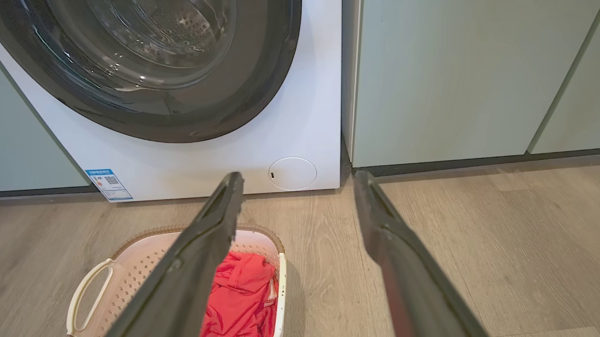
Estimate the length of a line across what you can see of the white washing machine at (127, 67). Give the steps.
Physical span ≈ 60.1 cm
Opposite edges: (5, 67), (340, 67)
Span in pixels = 340 - 5 = 335 px
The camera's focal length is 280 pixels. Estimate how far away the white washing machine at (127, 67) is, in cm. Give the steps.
Distance = focal length * physical span / span in pixels = 280 * 60.1 / 335 = 50.2 cm
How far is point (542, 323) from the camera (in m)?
0.43
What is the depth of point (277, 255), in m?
0.44
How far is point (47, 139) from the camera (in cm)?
59.5
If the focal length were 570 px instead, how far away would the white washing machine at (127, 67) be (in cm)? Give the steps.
Distance = focal length * physical span / span in pixels = 570 * 60.1 / 335 = 102.3 cm
